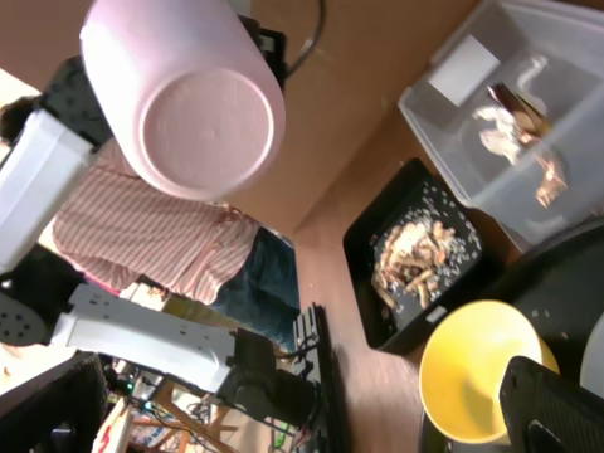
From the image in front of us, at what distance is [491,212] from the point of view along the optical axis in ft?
1.255

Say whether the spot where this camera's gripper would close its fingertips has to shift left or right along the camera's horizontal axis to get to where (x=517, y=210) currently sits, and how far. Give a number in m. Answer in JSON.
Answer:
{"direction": "right", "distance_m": 0.209}

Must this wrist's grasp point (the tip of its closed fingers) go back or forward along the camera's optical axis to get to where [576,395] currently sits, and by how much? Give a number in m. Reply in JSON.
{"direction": "back", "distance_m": 0.022}

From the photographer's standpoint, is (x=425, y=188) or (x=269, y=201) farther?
(x=269, y=201)

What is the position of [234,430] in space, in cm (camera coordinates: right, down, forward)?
(-38.7, 117.5, 233.5)

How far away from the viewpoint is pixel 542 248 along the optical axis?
1.285ft

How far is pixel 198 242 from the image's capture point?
1203mm

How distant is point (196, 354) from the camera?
468mm

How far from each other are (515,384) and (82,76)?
34.5 cm

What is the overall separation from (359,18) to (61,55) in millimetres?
595

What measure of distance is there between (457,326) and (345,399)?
0.737ft

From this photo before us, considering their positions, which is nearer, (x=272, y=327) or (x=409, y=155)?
(x=409, y=155)

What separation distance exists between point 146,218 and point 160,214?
0.039 metres

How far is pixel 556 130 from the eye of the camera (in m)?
0.323

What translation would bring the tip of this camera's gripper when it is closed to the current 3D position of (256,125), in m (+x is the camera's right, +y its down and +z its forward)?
(-0.015, -0.070, 0.047)

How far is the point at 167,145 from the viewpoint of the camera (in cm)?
13.4

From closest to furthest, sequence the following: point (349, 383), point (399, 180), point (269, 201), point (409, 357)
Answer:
point (409, 357) < point (349, 383) < point (399, 180) < point (269, 201)

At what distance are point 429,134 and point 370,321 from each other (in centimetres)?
26.6

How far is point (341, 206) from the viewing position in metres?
0.882

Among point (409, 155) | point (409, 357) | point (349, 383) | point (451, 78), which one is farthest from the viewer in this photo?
point (409, 155)

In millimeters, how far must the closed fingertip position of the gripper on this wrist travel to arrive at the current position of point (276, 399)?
456

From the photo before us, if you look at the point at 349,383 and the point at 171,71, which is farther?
the point at 349,383

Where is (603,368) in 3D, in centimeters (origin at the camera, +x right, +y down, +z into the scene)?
(22.1, 10.4, 29.9)

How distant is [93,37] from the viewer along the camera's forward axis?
162 mm

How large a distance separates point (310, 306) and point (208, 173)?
628mm

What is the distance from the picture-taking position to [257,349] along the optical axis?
0.519 metres

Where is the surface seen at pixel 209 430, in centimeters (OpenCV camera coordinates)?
(-48.2, 106.7, 211.7)
